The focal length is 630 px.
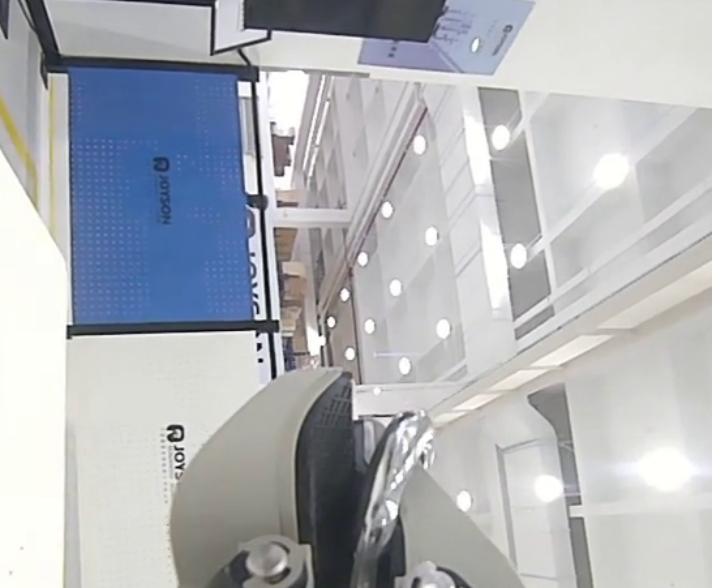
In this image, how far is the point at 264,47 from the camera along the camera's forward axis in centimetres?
358.4

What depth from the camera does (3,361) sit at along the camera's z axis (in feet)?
1.588

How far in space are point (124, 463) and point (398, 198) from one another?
6605 millimetres

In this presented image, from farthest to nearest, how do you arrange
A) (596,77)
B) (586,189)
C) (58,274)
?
(586,189)
(596,77)
(58,274)

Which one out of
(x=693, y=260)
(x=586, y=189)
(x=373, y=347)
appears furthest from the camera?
(x=373, y=347)

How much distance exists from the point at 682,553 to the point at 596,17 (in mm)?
5628

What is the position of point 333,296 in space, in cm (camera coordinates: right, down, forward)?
(-31.5, 4.8, 897.2)

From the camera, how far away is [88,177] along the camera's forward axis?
3590mm

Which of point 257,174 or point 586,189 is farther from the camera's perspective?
point 586,189

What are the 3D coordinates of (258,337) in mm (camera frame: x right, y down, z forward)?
(-528, 234, 3444)

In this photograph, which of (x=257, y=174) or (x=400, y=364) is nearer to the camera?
(x=257, y=174)

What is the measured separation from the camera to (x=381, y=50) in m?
3.828

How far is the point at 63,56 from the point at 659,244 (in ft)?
18.458

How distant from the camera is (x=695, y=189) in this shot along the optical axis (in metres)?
6.197

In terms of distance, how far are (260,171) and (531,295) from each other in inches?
194.45

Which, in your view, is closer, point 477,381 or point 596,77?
point 596,77

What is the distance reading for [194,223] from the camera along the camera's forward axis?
11.771 feet

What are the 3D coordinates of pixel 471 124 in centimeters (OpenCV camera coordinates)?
(141.4, -202.8, 816.6)

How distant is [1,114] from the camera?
2892 mm

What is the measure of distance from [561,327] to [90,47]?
5254 millimetres

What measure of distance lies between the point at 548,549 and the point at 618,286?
355.5 cm

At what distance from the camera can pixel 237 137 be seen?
3.786m

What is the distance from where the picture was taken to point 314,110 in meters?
8.423
